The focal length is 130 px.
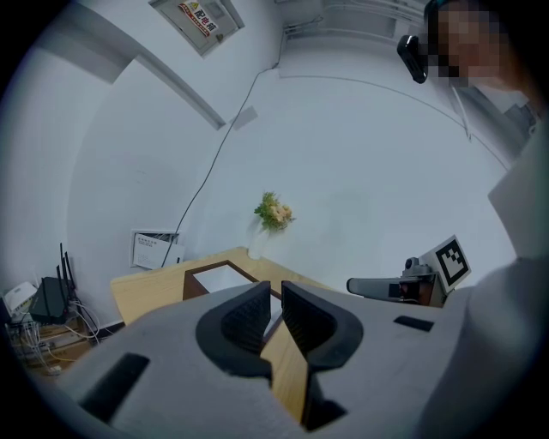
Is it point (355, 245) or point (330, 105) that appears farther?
point (330, 105)

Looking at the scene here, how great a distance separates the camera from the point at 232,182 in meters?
0.767

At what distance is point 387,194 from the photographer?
0.506 metres

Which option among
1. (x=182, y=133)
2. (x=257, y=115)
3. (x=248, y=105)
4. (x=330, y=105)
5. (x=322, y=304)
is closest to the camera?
(x=322, y=304)

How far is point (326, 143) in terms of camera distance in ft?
2.008

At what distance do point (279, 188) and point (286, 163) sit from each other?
14.6 centimetres

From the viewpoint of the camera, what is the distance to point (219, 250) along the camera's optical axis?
76.4 centimetres

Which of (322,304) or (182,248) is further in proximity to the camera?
(182,248)

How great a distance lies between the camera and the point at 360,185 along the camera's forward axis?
0.550 metres

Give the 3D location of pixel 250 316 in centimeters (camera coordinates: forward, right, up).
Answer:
(7.7, -1.7, -6.8)

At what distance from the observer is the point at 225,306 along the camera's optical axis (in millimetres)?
66

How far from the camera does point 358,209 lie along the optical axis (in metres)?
0.549

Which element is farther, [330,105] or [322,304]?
[330,105]

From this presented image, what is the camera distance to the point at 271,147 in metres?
0.706

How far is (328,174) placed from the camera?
0.600m

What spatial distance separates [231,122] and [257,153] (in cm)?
32.5

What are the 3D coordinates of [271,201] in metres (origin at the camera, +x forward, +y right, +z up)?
(0.553, -0.016, 0.075)

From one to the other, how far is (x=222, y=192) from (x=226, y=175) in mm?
116

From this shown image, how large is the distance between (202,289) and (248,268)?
0.311 m

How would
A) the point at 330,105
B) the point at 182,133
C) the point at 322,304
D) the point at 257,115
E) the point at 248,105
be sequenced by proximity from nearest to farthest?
the point at 322,304, the point at 182,133, the point at 330,105, the point at 248,105, the point at 257,115

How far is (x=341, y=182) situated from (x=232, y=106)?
84.2cm

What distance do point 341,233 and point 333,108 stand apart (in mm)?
749

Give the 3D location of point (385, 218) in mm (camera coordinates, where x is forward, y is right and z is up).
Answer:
(504, 521, 5)
